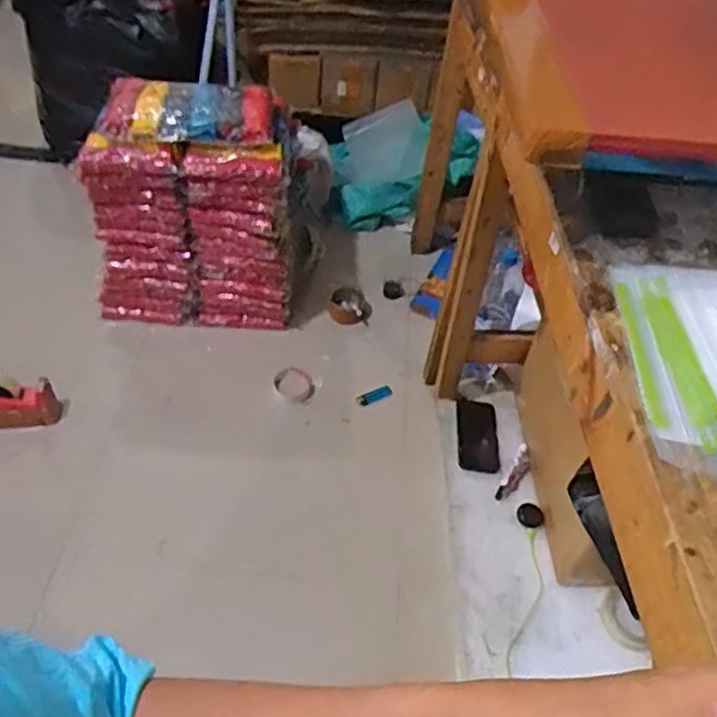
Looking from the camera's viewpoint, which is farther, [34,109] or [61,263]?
[34,109]

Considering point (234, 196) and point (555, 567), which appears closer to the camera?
point (555, 567)

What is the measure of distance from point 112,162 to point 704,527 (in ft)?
3.707

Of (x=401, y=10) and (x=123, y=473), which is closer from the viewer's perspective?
(x=123, y=473)

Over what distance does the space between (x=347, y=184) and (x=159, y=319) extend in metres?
0.658

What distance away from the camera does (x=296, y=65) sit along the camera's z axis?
1815mm

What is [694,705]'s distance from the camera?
289mm

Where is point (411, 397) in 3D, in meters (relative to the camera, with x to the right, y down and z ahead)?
(0.113, 0.083, 1.487)

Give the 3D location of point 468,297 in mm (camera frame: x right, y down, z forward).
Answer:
(202, -112, 1285)

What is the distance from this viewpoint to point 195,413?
57.13 inches

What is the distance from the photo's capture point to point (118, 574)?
1.154 metres

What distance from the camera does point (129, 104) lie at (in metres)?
1.288

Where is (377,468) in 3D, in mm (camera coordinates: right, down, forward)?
(37, 216, 1375)

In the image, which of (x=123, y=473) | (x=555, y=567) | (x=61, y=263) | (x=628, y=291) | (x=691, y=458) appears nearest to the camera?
(x=691, y=458)

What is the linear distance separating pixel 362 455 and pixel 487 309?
1.326 ft

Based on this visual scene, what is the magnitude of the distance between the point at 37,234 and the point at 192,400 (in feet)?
1.669

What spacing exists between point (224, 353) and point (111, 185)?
16.82 inches

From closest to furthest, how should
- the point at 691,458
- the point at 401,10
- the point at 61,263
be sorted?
the point at 691,458, the point at 61,263, the point at 401,10

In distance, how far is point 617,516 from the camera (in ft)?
1.971

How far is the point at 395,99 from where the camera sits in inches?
76.29

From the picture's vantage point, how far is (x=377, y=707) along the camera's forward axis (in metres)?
0.343

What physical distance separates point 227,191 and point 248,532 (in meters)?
0.639

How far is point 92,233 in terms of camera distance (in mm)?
1412
